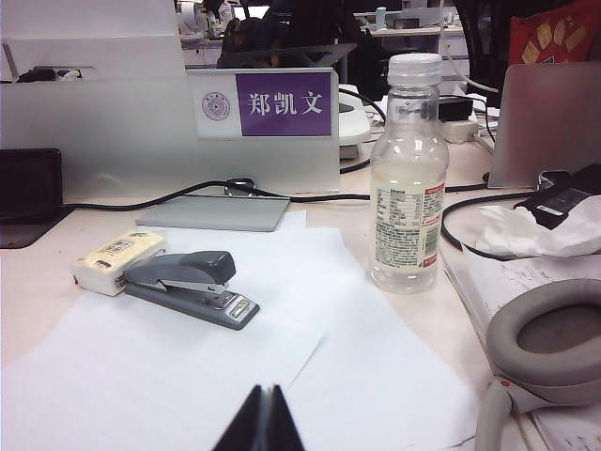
The depth of the spot at 369,417 is 28 cm.
The distance from the spot at 531,209 to the spot at 347,421 is 33 cm.
The camera is separated from the spot at 347,421 by 28 cm.
The range from the camera to the spot at 280,308 is 38 cm.
The distance from the camera to the spot at 531,209 is 48 cm.
In the depth comparison of the spot at 84,295 and the spot at 491,121, the closer one is the spot at 84,295.
The Euclidean distance from the spot at 369,417 to the spot at 254,154 measures 40 cm.
